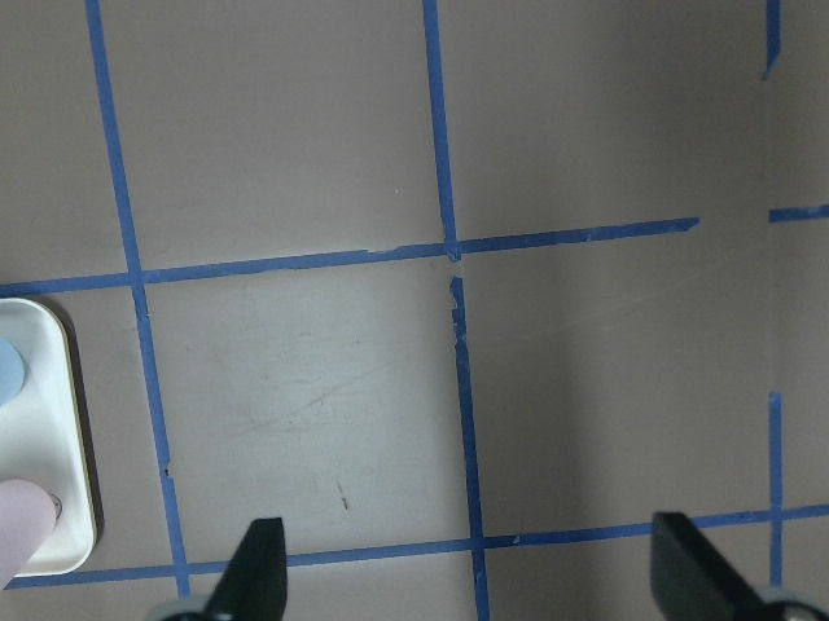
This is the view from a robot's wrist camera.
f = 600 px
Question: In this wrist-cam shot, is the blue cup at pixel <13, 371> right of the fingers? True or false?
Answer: False.

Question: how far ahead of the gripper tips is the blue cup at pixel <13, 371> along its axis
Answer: Roughly 11.2 in.

